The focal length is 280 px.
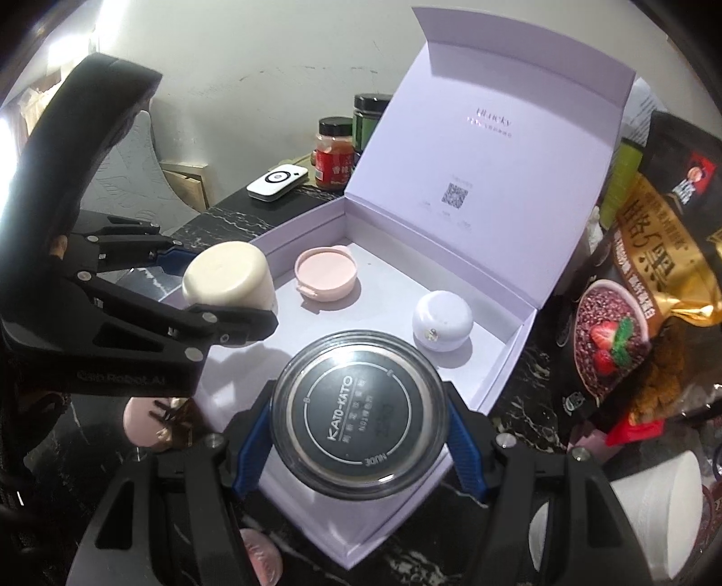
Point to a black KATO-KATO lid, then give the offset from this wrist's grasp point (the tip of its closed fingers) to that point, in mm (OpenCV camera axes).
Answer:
[359,428], offset (-1, 4, -39)

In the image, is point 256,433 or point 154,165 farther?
point 154,165

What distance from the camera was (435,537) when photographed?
13.8 centimetres

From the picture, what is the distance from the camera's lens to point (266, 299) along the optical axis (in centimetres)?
14.8

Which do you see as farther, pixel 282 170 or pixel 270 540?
pixel 282 170

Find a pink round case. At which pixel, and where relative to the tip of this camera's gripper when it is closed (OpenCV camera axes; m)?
[326, 273], offset (-0.031, -0.072, 0.126)

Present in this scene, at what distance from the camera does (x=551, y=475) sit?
0.194 feet

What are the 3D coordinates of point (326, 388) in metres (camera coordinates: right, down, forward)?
(-0.012, 0.028, 0.098)

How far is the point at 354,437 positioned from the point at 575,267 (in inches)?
11.96

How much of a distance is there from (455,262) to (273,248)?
167 millimetres

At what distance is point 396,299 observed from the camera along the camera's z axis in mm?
263

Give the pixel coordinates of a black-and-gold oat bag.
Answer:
[650,280]

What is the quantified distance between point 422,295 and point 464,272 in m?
0.053

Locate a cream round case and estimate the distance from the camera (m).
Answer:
(228, 280), 0.133 m

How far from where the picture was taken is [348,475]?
8.2cm

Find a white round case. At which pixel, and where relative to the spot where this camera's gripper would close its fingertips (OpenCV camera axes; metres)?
(443,320), offset (0.064, -0.030, 0.077)

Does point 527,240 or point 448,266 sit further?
point 448,266

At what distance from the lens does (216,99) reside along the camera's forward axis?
505 millimetres

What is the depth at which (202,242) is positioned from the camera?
12.46 inches

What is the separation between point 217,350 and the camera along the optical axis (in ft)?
0.717

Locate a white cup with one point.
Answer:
(654,510)

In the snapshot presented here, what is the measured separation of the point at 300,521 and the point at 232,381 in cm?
12.3

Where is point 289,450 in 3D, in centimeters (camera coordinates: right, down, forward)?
(-2.4, 4.9, 8.7)
